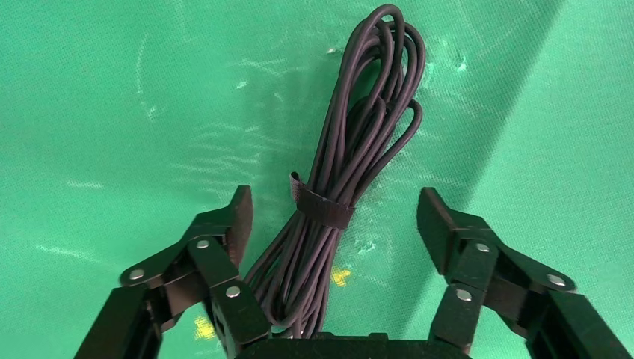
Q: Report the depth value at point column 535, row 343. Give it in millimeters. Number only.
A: 97
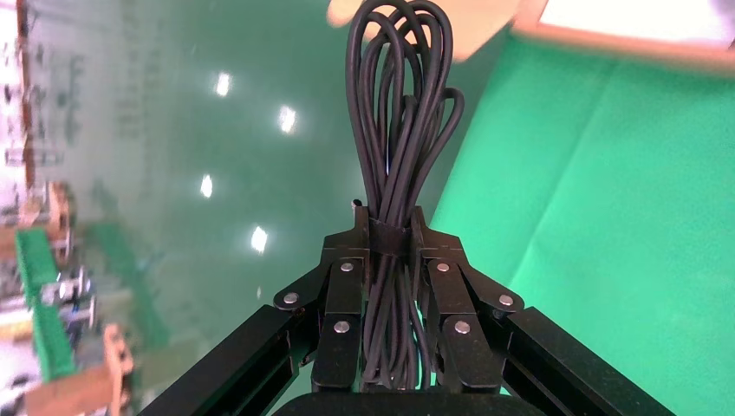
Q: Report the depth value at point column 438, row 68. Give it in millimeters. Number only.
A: 142
